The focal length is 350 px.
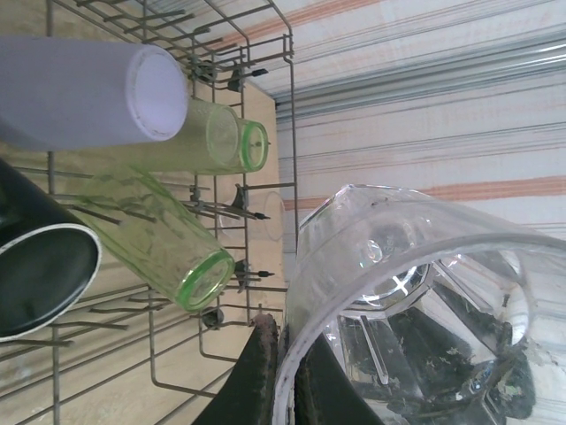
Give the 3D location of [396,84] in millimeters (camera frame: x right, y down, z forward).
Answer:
(258, -277, 756)

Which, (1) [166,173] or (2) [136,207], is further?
(1) [166,173]

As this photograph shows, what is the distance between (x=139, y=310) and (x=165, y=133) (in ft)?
0.824

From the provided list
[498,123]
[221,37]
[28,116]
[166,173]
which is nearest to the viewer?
[28,116]

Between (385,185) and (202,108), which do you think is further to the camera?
(385,185)

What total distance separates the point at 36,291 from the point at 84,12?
316mm

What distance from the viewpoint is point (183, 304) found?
281 mm

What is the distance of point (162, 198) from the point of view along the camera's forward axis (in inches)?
12.26

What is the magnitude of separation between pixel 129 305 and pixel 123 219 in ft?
0.492

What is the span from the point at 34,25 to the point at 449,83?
72.2 centimetres

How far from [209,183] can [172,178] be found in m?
0.070

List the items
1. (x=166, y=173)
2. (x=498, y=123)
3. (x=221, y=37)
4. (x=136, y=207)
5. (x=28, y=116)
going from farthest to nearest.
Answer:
(x=498, y=123) > (x=221, y=37) > (x=166, y=173) > (x=136, y=207) > (x=28, y=116)

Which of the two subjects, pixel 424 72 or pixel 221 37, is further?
pixel 424 72

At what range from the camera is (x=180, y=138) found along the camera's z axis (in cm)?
31.2

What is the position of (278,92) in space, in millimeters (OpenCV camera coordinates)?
(-3, -281, 824)

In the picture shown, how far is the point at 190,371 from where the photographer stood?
0.494 meters

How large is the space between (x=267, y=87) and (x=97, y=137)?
0.612 m

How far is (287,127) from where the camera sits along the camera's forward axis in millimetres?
873

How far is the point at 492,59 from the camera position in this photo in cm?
67.0

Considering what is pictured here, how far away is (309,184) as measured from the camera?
0.856 m

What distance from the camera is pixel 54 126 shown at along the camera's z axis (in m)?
0.228

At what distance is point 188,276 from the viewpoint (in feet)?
0.895

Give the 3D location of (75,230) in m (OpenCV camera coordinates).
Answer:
(-0.121, 0.012, 0.203)
